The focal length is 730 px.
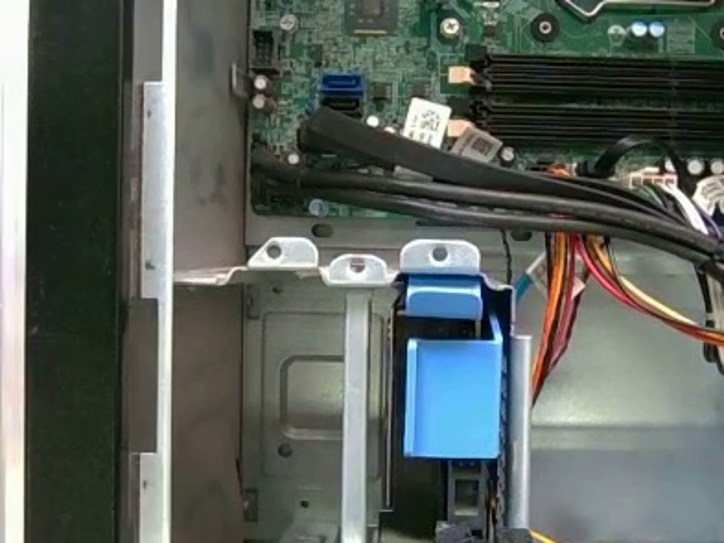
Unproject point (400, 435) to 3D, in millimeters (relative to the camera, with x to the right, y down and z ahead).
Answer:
(9, 37, 166)

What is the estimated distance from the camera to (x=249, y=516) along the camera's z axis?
31.8 centimetres

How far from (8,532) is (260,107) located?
217 mm

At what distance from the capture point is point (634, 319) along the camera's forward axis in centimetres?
30.9

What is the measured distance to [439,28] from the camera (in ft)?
0.97

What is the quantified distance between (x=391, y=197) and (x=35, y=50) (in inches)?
4.46

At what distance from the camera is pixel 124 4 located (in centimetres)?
14.8

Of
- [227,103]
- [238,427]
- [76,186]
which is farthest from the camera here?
[238,427]

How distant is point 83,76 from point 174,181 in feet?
0.09

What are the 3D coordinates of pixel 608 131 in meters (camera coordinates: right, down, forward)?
(0.099, -0.056, 0.284)

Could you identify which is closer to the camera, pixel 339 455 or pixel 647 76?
pixel 647 76

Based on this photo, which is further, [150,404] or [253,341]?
[253,341]

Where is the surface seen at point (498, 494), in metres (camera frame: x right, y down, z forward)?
(0.032, 0.052, 0.168)

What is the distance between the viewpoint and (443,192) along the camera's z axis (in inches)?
9.00

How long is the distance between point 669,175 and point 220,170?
16.9cm

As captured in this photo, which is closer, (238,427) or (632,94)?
(632,94)

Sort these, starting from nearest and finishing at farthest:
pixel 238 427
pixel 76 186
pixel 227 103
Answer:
1. pixel 76 186
2. pixel 227 103
3. pixel 238 427

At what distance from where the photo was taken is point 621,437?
30.9 centimetres

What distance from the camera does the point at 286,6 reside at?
30.3cm

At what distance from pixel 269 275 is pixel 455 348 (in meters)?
0.05

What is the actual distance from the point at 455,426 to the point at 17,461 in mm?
251

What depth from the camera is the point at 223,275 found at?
170mm

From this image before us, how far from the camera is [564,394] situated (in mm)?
311
